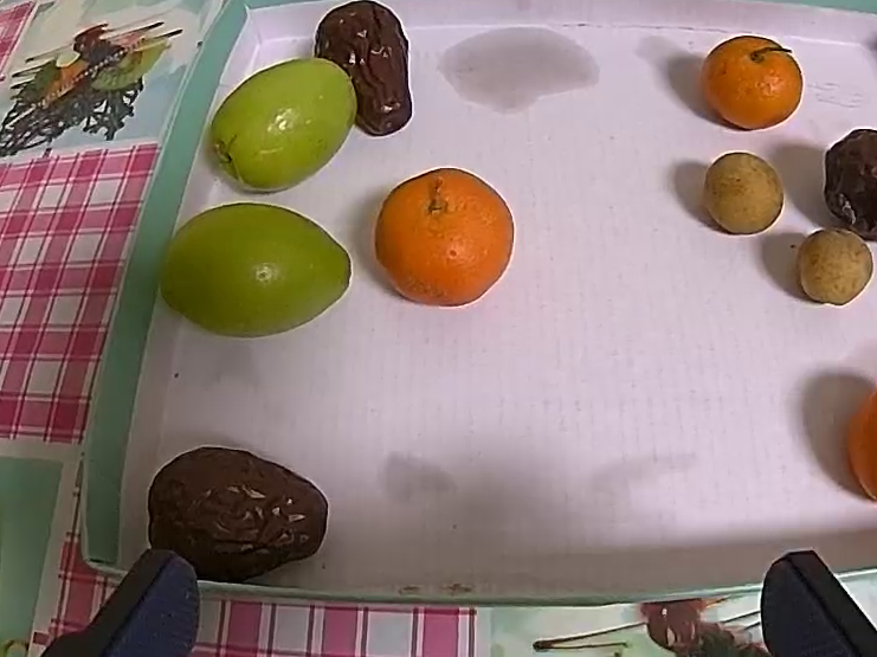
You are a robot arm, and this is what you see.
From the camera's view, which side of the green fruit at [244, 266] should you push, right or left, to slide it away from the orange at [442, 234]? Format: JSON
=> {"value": "right"}
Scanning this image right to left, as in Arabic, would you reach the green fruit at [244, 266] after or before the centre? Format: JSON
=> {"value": "after"}
